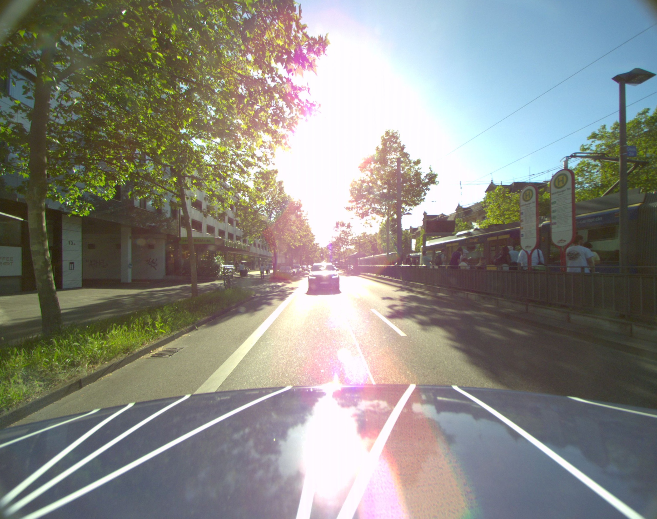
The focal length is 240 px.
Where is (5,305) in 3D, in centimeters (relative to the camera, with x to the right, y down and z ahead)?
(-1213, 174, 919)

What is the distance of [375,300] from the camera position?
1048 centimetres

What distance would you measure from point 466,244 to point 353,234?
130 feet

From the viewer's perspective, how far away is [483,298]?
782 centimetres

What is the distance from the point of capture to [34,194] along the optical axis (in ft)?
13.5

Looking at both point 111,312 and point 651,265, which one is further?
point 111,312

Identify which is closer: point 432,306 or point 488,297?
point 488,297

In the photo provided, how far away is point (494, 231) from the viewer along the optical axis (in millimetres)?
12594

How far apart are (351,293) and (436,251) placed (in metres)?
12.4

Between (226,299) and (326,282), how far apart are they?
615cm

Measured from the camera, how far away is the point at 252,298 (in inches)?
459

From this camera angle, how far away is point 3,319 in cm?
724

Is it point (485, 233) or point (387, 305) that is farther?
point (485, 233)

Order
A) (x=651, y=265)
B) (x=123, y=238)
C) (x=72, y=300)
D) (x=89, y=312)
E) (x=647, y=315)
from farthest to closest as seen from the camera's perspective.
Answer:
(x=123, y=238)
(x=72, y=300)
(x=89, y=312)
(x=651, y=265)
(x=647, y=315)

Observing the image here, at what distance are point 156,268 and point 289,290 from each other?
1494 centimetres

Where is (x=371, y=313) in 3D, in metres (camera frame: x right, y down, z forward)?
(1.47, 1.81, 8.04)

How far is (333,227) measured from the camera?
2221 inches

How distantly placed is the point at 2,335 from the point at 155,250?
1871cm

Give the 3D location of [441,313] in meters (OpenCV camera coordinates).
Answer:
(3.67, 1.75, 7.67)

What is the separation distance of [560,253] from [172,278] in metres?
26.1

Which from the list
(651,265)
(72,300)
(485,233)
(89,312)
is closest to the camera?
(651,265)

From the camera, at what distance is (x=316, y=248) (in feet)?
184

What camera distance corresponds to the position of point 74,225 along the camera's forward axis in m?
14.2
